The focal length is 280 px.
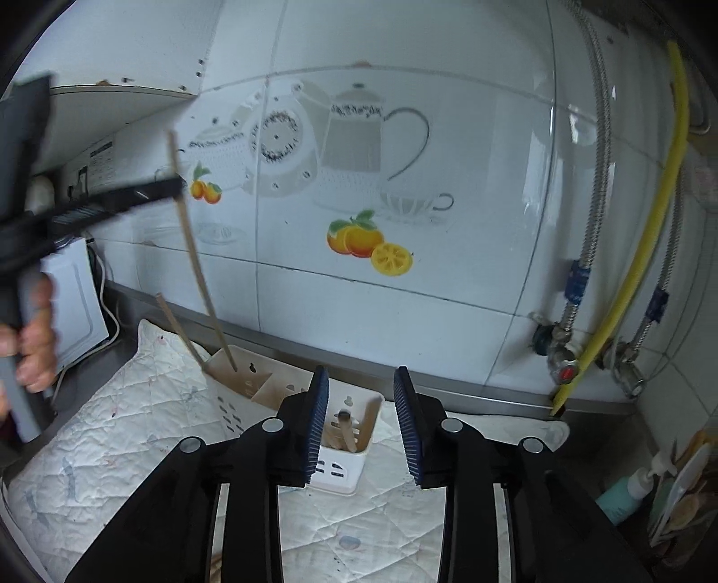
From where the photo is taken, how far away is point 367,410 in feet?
0.902

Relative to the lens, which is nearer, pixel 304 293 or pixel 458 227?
pixel 458 227

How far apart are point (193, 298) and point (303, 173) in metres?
0.289

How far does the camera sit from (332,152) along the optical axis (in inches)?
10.49

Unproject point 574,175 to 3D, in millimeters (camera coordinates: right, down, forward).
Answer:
(232, -140, 204)

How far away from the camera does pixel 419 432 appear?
0.260ft

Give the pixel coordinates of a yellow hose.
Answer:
(629,291)

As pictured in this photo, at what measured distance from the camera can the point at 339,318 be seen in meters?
0.351

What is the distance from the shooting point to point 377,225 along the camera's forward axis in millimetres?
290

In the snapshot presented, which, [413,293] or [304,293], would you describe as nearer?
[413,293]

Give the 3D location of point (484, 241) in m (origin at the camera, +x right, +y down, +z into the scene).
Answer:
(0.133, -0.068, 0.266)

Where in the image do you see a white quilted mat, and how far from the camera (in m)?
(135,425), 0.297 m

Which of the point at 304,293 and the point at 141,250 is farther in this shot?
the point at 141,250

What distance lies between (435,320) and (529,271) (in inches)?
4.97

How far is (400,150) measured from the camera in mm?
249

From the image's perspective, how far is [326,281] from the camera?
1.096ft

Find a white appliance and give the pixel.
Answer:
(76, 305)

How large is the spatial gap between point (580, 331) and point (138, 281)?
0.771 m

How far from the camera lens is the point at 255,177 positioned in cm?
29.8

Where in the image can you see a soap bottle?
(629, 488)

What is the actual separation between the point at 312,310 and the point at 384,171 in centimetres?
19.4
